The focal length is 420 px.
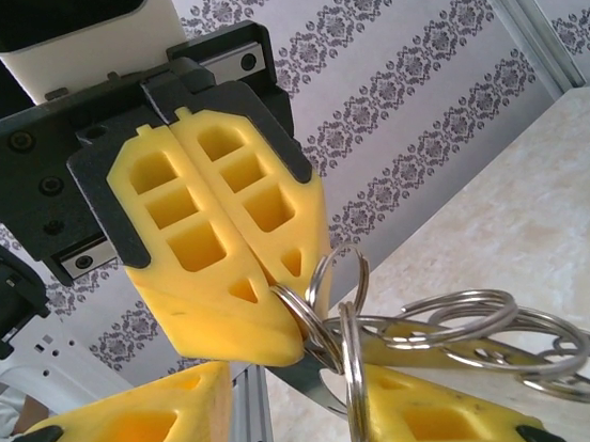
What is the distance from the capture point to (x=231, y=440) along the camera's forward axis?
2.117 ft

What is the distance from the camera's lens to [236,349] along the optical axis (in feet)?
0.311

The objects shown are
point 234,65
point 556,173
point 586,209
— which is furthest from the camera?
point 556,173

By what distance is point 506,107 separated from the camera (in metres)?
0.748

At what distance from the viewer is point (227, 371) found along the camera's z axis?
87 millimetres

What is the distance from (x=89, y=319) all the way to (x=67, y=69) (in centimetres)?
71.7

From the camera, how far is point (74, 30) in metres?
0.105

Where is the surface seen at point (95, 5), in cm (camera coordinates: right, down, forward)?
(-4.9, -5.3, 10.2)

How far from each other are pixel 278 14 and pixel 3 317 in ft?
1.834

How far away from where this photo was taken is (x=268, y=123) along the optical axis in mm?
112

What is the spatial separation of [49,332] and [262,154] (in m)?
0.379

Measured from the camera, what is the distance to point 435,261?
0.617 meters

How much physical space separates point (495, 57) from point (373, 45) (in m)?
0.218

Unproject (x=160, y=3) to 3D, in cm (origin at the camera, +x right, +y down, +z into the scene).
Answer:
(-3.9, -6.4, 12.2)

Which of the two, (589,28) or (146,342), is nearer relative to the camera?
(589,28)

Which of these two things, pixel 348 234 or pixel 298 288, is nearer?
pixel 298 288

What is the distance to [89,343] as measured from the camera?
29.27 inches

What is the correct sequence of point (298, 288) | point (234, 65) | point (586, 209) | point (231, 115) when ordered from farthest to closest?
1. point (586, 209)
2. point (234, 65)
3. point (231, 115)
4. point (298, 288)

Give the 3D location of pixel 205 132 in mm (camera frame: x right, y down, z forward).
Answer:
(-23, -23, 109)

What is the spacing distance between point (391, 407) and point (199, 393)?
3.3 centimetres

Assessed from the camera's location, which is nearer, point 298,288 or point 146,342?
point 298,288

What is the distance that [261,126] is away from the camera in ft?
0.365

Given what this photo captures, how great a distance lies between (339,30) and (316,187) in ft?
2.144
